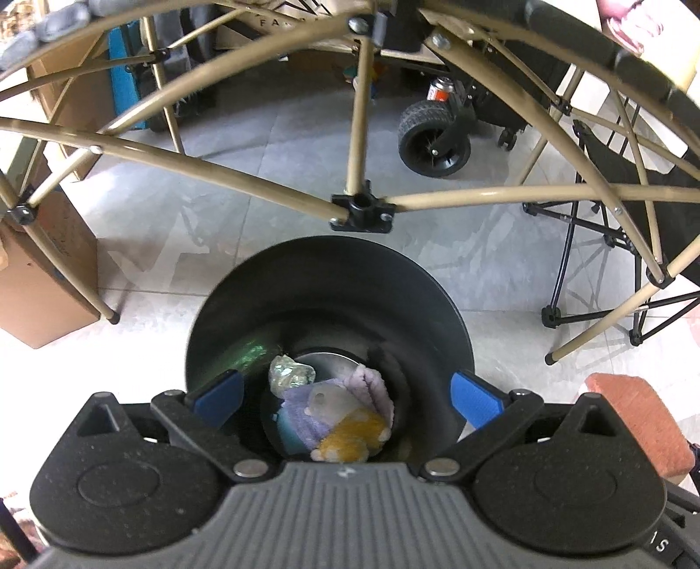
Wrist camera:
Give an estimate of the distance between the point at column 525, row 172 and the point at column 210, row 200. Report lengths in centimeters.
71.2 cm
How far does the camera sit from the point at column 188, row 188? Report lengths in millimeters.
647 mm
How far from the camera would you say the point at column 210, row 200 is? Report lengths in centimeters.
63.4 cm
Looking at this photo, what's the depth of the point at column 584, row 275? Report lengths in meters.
0.652 m
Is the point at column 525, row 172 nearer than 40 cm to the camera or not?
no
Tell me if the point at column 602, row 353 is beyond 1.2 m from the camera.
no
